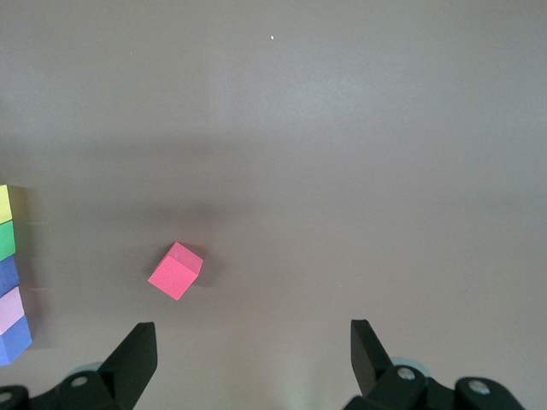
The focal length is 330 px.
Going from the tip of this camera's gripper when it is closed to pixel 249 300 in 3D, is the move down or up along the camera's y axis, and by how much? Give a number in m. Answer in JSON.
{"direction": "down", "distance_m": 0.119}

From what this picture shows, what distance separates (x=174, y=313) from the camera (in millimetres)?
627

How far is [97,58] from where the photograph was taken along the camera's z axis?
19.99 inches

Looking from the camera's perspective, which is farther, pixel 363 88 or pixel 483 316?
pixel 483 316

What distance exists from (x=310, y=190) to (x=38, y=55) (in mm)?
477

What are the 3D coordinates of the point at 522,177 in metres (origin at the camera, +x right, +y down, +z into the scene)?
(0.450, -0.053, 0.596)

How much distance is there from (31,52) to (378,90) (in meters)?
0.546

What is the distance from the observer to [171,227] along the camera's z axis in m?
0.583

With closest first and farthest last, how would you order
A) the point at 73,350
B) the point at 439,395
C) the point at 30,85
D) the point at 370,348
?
the point at 439,395 < the point at 370,348 < the point at 30,85 < the point at 73,350

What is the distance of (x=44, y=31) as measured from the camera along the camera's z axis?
0.494m

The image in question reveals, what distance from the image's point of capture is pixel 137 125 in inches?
21.12

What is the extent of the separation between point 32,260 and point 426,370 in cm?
80.1

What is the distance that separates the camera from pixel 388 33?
0.523 m

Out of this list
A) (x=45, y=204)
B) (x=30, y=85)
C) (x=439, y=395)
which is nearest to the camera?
(x=439, y=395)

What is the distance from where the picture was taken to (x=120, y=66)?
512 millimetres

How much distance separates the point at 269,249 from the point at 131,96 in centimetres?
34.5

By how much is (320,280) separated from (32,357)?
575 millimetres

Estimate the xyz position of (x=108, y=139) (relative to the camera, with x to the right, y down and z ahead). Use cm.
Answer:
(-27.4, -11.0, 53.9)

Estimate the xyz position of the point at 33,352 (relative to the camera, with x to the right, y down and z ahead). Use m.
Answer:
(-0.466, 0.282, 0.632)

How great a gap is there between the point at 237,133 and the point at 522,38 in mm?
491

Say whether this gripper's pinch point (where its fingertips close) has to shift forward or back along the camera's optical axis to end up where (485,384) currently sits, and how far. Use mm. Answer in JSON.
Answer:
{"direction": "back", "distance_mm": 69}

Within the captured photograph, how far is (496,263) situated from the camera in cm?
63.9

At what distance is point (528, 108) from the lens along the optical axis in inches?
22.23

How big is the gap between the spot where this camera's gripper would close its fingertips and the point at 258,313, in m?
0.496

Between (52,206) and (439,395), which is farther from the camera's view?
(52,206)

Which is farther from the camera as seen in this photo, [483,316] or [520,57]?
[483,316]

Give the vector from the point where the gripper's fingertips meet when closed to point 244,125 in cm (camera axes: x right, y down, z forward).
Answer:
(-4.1, -19.3, 38.2)
